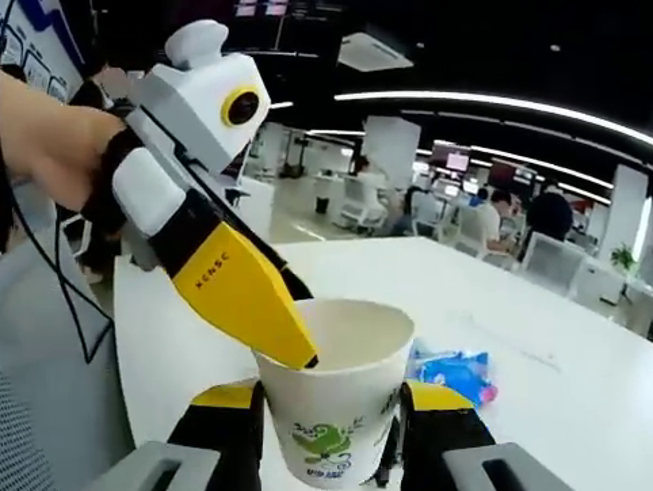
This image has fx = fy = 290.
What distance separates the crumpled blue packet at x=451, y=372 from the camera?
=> Somewhere near 0.301 m.
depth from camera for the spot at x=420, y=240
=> 1.196 m, roughly.
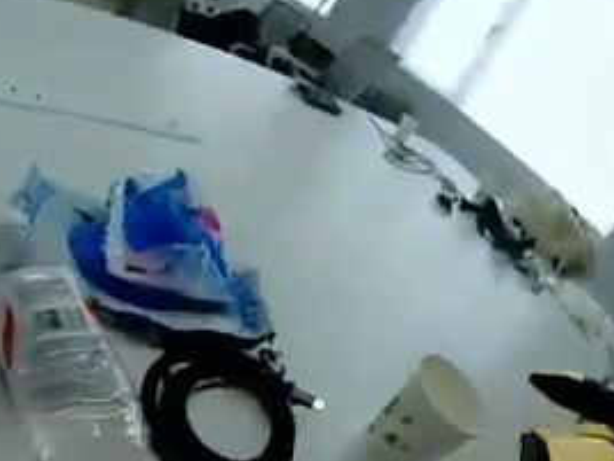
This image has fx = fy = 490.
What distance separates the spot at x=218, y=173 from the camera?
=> Somewhere near 0.595 m.
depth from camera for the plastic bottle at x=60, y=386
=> 0.204 m, roughly.
